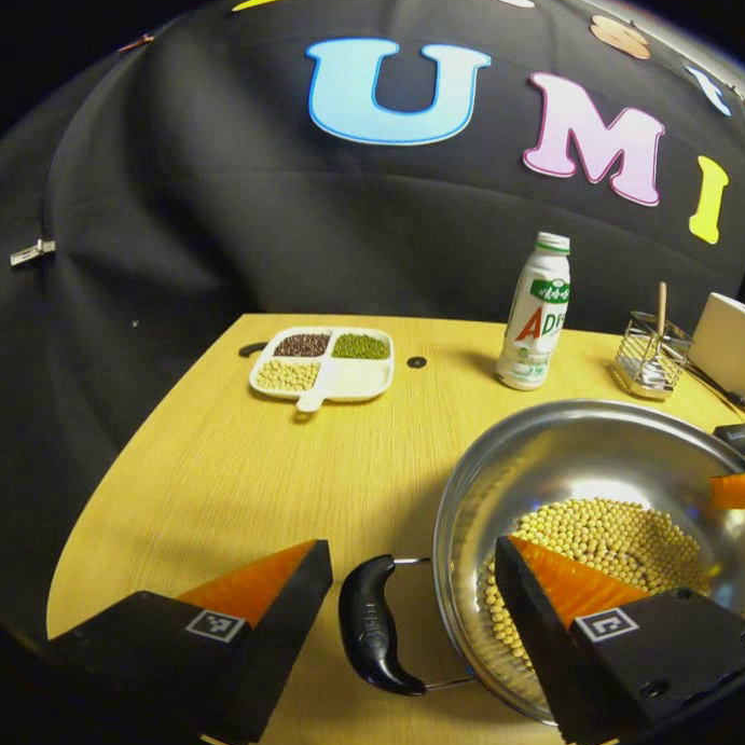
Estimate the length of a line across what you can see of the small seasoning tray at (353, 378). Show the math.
Actual size ~ 16.3 cm
Edges: (251, 369), (392, 369)
Size in pixels = 392 - 251 = 141 px
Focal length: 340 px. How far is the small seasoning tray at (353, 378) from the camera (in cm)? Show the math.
Distance = focal length * actual size / size in pixels = 340 * 16.3 / 141 = 39.3 cm
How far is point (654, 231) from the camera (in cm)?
58.3
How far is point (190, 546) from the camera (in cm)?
18.1
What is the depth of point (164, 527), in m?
0.19
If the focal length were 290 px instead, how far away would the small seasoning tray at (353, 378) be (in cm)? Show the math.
Distance = focal length * actual size / size in pixels = 290 * 16.3 / 141 = 33.5 cm
